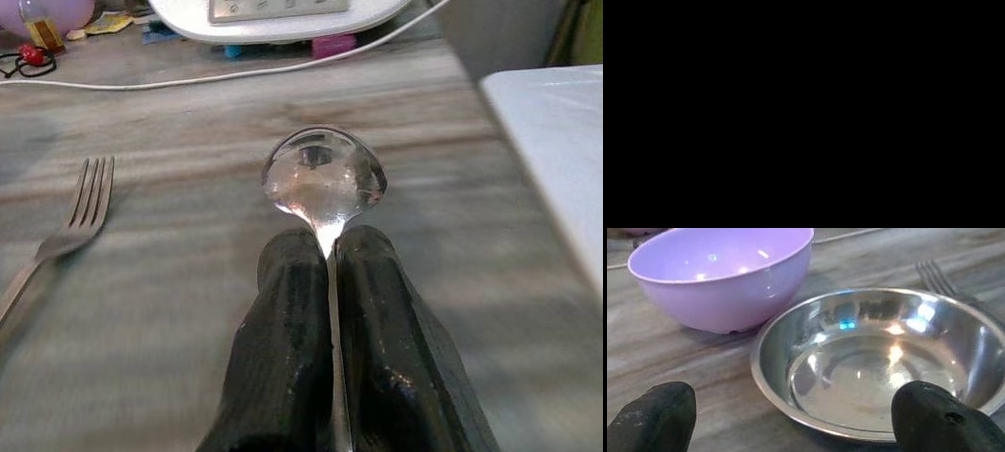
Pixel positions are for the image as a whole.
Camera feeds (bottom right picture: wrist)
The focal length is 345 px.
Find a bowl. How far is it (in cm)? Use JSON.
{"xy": [721, 268], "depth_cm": 31.1}
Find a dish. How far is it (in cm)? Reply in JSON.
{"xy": [883, 360], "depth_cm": 22.2}
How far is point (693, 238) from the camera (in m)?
0.308
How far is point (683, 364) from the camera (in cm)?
25.3
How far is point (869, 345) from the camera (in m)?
0.233
